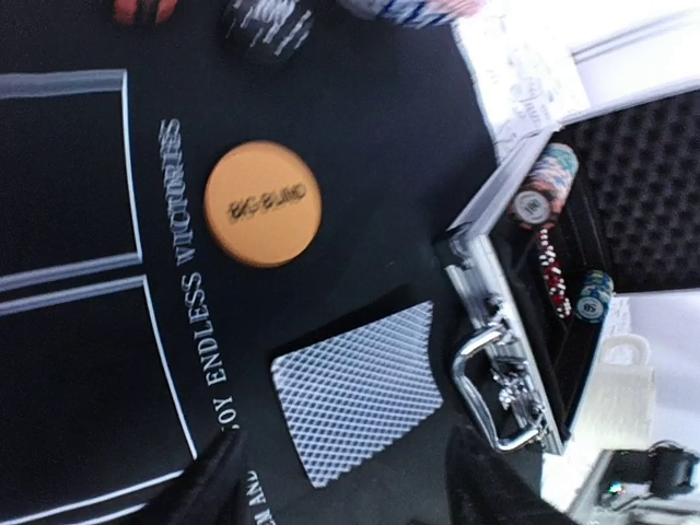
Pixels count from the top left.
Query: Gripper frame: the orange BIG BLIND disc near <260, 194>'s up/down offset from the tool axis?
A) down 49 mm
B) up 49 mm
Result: B
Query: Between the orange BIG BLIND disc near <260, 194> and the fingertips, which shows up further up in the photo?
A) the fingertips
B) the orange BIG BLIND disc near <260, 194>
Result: B
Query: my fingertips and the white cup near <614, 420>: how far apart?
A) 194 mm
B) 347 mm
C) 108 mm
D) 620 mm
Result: B
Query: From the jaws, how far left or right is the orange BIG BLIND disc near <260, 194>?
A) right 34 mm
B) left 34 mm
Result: B
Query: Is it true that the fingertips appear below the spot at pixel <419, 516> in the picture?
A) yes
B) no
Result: B
